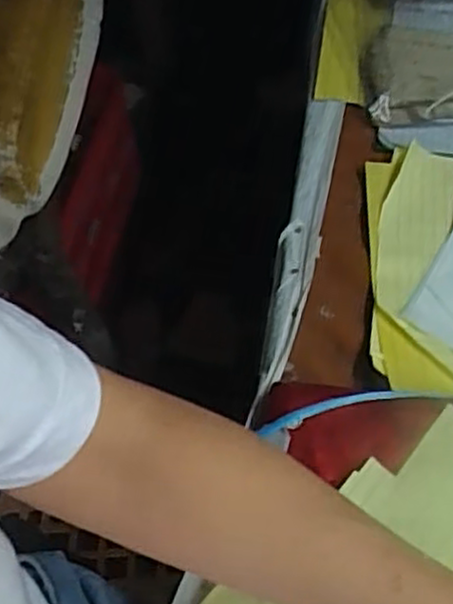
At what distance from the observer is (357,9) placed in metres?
0.696

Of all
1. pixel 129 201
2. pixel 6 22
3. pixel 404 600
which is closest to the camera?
pixel 404 600

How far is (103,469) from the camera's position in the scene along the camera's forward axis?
0.291 m

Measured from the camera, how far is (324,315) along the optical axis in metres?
0.509

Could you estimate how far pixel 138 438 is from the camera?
0.953 ft

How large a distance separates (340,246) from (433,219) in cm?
7.3

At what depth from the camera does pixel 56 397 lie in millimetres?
262

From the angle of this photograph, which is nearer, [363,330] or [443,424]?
[443,424]

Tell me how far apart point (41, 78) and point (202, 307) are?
2.903 ft

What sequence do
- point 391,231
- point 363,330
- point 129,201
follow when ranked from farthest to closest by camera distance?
point 129,201
point 391,231
point 363,330

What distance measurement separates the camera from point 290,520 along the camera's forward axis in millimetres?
275

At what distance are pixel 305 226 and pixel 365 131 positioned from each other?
120 millimetres

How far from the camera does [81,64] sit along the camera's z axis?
0.829 meters

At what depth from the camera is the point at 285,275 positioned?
1.761 ft

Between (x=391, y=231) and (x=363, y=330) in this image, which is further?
(x=391, y=231)

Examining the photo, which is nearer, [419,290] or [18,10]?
[419,290]

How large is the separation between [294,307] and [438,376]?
0.356 feet

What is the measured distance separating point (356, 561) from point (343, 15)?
22.41 inches

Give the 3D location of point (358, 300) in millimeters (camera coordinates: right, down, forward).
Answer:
(91, -1, 511)

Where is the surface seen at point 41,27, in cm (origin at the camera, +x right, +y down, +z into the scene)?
(-18.6, -27.6, 77.6)

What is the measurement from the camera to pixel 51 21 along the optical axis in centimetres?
78.2

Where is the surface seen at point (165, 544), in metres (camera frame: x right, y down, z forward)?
(-0.024, 0.098, 0.299)

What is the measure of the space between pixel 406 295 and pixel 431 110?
19.8 centimetres
